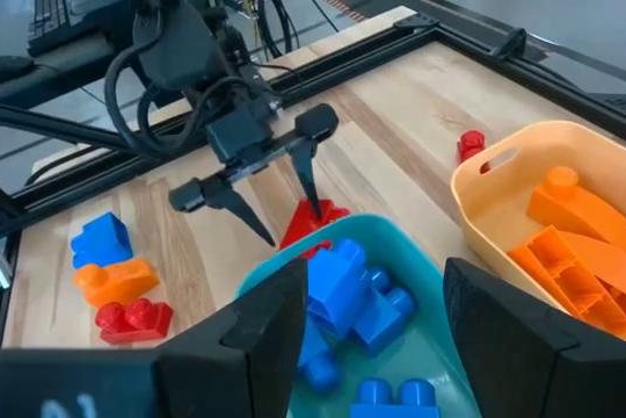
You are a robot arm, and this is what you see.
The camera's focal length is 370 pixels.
To slide the red block located at [131, 324] away from the centre of the photo, which side of it should you push on, right or left?
[1] right [2] left
=> [1]
If the blue block located at [100, 245] were pushed a little toward the left edge of the frame, would it get farther from the centre?
[1] no [2] yes
=> [2]
